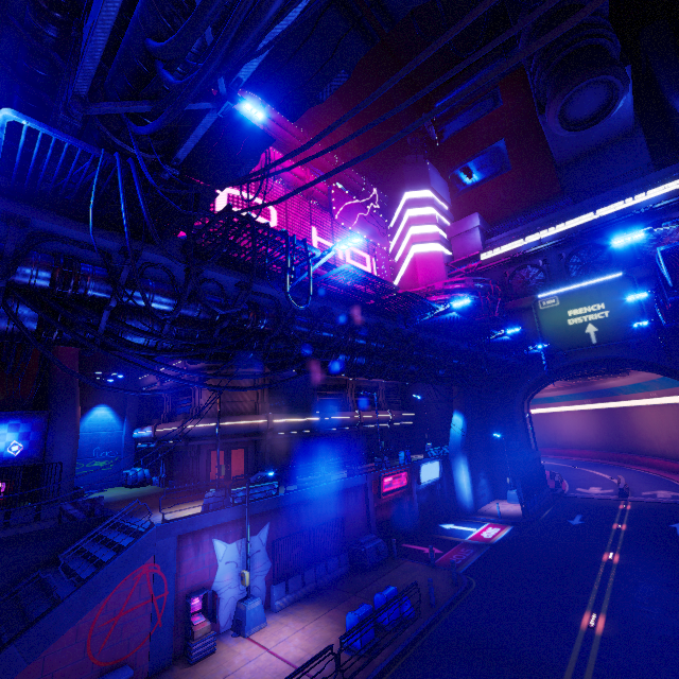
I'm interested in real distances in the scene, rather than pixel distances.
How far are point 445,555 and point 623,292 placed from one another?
2516 cm

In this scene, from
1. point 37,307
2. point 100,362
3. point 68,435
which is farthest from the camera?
point 100,362

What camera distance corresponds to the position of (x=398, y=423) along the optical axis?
1415 inches

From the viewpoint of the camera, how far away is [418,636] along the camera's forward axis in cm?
1282

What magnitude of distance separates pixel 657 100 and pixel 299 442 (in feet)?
187

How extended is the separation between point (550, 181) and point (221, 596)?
168 feet

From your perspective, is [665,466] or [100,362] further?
[665,466]

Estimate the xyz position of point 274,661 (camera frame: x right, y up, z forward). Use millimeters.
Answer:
(-2284, -11270, 11883)

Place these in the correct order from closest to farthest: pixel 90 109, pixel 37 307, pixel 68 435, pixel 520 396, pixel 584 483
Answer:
1. pixel 90 109
2. pixel 37 307
3. pixel 68 435
4. pixel 520 396
5. pixel 584 483

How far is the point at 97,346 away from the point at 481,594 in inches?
731

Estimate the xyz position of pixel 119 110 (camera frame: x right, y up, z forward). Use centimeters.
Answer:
(-414, 430, 638)

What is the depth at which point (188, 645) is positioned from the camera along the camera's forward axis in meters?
12.2

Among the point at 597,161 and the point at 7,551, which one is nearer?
the point at 7,551

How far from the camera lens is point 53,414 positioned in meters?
21.0

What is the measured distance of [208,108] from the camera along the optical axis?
6.77 meters

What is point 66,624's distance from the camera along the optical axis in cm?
1040

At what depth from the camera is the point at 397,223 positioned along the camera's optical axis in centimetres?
4344

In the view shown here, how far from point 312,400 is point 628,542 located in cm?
2226

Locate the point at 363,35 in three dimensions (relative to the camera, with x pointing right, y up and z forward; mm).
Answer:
(706, 8988, 10039)

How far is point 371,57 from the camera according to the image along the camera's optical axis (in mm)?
51562

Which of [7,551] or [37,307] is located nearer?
[37,307]

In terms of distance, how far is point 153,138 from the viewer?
24.5 feet

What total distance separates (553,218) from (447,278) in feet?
39.8
